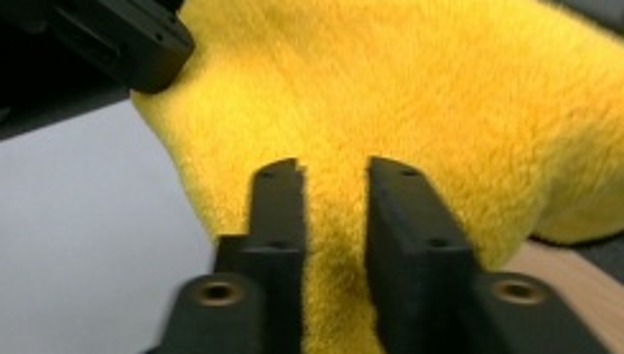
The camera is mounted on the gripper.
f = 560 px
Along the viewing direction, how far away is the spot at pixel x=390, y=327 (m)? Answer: 0.083 metres.
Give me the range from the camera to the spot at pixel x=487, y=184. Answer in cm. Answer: 10.7 centimetres.
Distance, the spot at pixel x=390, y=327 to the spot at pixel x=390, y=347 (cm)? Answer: 0.3 centimetres.
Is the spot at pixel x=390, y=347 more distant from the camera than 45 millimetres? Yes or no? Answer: Yes.
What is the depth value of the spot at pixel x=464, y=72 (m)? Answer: 0.130 metres.
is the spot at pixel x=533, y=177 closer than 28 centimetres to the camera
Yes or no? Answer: Yes.
